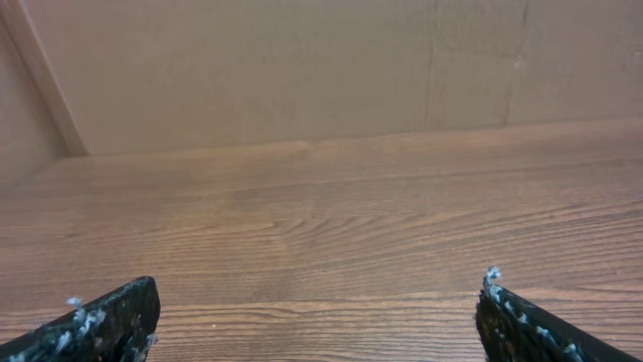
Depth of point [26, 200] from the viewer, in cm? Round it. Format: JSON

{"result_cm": 52}

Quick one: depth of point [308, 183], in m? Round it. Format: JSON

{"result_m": 0.49}

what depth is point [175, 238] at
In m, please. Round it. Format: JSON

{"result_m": 0.40}

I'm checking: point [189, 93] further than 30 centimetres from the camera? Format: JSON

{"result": true}

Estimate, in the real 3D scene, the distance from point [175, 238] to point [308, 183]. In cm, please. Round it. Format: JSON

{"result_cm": 19}

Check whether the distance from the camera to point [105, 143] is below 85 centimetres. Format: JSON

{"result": true}

